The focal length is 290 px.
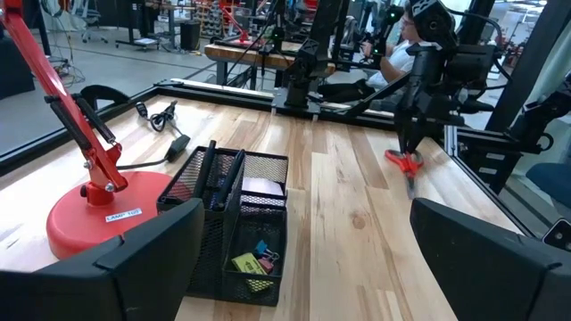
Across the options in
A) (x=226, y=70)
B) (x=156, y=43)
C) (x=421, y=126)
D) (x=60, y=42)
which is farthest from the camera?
(x=156, y=43)

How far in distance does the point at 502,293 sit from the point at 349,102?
2.447ft

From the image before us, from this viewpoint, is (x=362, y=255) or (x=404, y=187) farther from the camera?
(x=404, y=187)

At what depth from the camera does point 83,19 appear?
15.188ft

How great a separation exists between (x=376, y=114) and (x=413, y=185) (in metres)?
0.338

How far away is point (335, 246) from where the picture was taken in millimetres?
353

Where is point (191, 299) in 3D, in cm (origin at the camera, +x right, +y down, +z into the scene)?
(-8.9, 12.6, 26.6)

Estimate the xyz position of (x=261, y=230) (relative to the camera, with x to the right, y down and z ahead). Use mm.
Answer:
(-31, 82, 354)

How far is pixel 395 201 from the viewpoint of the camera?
1.509 feet

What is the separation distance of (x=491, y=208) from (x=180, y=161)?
52.7cm

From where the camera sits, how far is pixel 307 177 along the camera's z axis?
49.0 cm

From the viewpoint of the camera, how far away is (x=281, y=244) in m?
0.329

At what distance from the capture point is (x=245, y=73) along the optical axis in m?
1.993

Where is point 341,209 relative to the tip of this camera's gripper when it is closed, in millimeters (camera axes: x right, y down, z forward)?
(69, 48, 313)

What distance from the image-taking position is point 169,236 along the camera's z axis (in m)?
0.079

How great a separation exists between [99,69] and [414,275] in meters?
4.013

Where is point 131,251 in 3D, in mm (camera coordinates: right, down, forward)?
(-35, 20, 65)

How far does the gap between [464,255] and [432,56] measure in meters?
0.539

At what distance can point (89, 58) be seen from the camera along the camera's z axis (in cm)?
378.9

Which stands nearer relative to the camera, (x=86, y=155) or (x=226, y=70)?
(x=86, y=155)

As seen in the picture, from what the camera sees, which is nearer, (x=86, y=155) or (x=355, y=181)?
(x=86, y=155)

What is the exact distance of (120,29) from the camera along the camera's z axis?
4880 millimetres

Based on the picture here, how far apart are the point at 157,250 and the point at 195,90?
806mm

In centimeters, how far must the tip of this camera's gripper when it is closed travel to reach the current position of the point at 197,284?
20.2

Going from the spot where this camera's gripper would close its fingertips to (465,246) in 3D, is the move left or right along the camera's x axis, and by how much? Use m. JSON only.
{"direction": "right", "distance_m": 0.040}

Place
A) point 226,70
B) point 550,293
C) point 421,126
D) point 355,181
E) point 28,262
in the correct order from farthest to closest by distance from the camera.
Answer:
point 226,70
point 421,126
point 355,181
point 28,262
point 550,293

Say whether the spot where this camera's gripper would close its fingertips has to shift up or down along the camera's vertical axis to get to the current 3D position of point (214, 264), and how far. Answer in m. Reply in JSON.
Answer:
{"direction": "down", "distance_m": 0.070}
